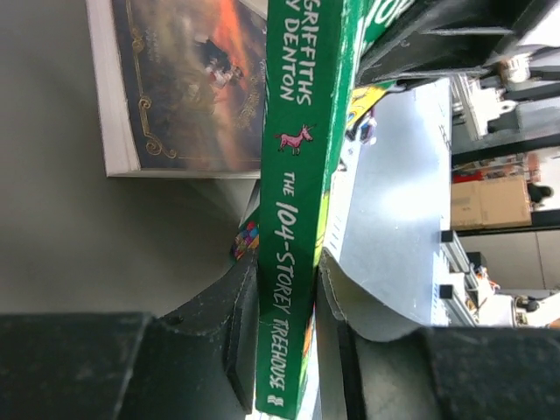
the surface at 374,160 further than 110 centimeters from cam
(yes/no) no
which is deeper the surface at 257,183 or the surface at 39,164 The surface at 257,183 is deeper.
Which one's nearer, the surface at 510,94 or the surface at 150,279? Going with the surface at 150,279.
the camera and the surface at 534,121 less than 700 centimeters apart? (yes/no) yes
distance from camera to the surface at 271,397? I'd estimate 13.8 centimeters.
